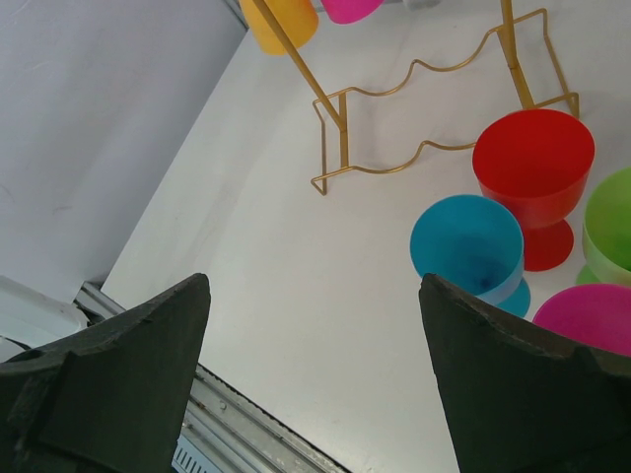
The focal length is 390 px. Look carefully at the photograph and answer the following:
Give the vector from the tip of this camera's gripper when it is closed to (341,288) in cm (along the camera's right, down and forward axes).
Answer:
(3.3, 5.2, 36.6)

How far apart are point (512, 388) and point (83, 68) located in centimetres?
87.4

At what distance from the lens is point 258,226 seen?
0.633 meters

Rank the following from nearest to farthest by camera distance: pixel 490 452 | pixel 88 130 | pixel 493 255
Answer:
pixel 490 452 < pixel 493 255 < pixel 88 130

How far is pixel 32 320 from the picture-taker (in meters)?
0.465

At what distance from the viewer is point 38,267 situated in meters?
0.744

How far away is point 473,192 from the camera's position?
0.479 meters

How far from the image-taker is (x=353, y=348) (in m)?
0.474

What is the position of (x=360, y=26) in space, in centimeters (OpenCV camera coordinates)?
(7.8, -39.3, 71.5)

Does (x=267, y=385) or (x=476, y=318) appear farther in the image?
(x=267, y=385)

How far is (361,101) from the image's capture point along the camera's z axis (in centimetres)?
63.4

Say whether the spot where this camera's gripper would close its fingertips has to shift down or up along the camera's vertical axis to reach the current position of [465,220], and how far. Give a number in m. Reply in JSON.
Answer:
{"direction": "up", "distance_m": 0.031}

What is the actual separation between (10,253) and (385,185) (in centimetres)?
69.0

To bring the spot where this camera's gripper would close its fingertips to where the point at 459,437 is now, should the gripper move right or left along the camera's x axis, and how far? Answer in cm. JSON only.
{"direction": "right", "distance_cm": 4.2}

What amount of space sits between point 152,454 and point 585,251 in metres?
0.292

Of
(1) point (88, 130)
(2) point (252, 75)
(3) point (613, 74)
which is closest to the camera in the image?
(3) point (613, 74)

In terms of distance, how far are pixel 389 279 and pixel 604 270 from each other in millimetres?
254

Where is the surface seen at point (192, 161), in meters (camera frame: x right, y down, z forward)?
(-0.263, -0.157, 0.801)

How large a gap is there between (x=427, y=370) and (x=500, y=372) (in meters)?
0.367

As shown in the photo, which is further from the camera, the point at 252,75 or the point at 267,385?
the point at 252,75

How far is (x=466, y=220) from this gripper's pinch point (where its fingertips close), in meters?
0.223

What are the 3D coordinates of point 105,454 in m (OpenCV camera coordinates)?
(-0.043, 0.044, 0.077)

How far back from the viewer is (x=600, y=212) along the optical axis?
0.281m

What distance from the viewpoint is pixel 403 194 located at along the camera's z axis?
0.526 m

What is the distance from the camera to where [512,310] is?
402 mm

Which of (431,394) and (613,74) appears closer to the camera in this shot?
(431,394)

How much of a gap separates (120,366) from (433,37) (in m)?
0.675
